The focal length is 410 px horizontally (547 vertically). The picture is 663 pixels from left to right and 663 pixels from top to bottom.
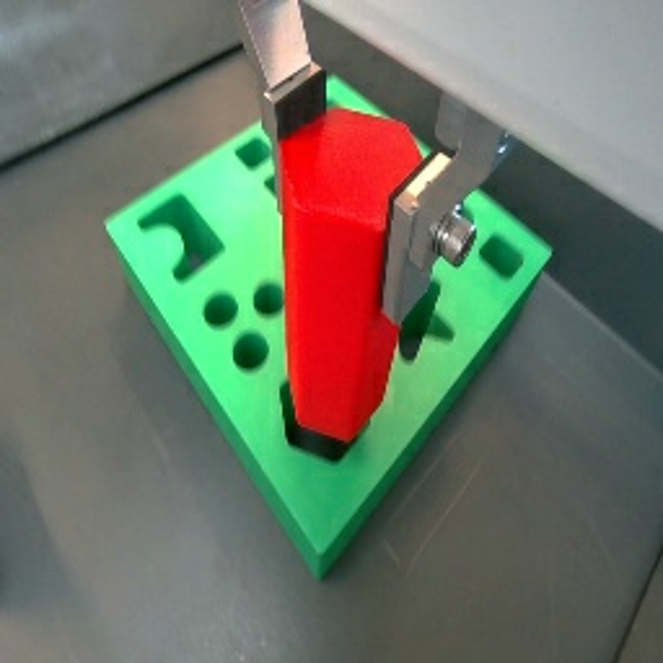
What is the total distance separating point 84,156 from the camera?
399 millimetres

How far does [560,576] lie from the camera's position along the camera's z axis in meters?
0.243

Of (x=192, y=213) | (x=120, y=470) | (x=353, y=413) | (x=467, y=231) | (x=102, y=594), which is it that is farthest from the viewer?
(x=192, y=213)

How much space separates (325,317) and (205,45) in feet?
1.472

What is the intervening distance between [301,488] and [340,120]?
138 mm

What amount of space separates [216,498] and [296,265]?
172 mm

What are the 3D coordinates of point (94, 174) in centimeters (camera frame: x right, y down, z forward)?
(-22.2, -11.4, 38.7)

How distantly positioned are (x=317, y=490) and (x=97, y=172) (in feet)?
1.089

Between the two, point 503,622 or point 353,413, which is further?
point 503,622

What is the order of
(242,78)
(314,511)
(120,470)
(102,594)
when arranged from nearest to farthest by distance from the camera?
1. (314,511)
2. (102,594)
3. (120,470)
4. (242,78)

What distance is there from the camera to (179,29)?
1.501 feet

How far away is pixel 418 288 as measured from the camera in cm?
12.2

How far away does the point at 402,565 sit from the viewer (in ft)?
0.793

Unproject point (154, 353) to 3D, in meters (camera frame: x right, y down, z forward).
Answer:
(-0.127, 0.013, 0.301)

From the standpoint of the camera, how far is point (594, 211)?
1.012ft

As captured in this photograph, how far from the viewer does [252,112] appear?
44.1 cm

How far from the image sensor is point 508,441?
280 mm

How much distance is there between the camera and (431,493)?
0.262 metres

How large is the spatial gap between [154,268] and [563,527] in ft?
0.976

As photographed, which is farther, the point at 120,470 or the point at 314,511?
the point at 120,470

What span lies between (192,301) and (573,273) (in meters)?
0.302

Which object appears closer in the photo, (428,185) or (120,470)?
(428,185)

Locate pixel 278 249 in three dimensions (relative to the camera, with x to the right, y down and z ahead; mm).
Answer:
(-32, -43, 286)
